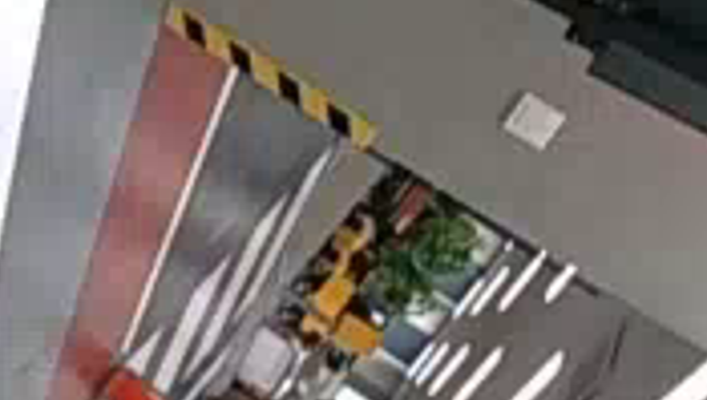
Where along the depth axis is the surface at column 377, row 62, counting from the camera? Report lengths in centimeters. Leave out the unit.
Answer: 263.3
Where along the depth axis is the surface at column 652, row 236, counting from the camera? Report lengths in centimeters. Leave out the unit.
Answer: 257.8
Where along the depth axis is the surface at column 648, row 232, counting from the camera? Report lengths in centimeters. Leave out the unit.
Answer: 257.7
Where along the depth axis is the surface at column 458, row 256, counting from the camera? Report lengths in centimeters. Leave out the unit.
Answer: 993.1
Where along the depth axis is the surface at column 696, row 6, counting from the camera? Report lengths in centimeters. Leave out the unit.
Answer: 157.5
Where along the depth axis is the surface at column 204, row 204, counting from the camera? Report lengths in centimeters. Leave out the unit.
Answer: 469.7
